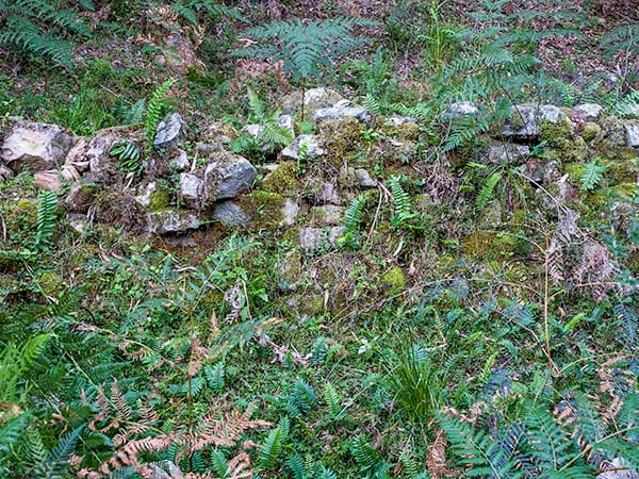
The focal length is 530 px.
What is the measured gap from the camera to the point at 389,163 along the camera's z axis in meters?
3.80

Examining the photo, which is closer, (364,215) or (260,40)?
(364,215)

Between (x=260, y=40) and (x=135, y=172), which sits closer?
(x=135, y=172)

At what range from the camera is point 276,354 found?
3114 millimetres

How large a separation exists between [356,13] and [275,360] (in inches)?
166

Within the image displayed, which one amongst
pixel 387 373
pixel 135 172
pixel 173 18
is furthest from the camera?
pixel 173 18

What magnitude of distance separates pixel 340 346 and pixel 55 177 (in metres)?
2.23

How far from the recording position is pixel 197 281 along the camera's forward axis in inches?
130

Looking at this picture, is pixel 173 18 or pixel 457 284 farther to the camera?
pixel 173 18

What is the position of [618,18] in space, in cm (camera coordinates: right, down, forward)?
(345, -256, 631)

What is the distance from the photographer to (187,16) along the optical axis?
15.9ft

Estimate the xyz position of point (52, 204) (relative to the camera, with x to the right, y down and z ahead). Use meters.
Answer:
(-1.71, -0.22, 3.36)

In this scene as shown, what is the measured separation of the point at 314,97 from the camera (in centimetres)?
430

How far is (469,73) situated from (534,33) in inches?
23.3

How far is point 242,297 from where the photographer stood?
3.26 meters

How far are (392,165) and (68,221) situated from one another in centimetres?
223

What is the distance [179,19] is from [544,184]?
12.3ft

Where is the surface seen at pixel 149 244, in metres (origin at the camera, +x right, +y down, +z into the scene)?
(-1.11, 0.03, 3.44)

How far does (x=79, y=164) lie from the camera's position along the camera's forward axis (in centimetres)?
360

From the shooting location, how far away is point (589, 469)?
2185 mm

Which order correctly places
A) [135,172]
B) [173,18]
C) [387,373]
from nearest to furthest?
[387,373] → [135,172] → [173,18]

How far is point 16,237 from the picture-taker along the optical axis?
130 inches

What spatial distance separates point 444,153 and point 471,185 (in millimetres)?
293
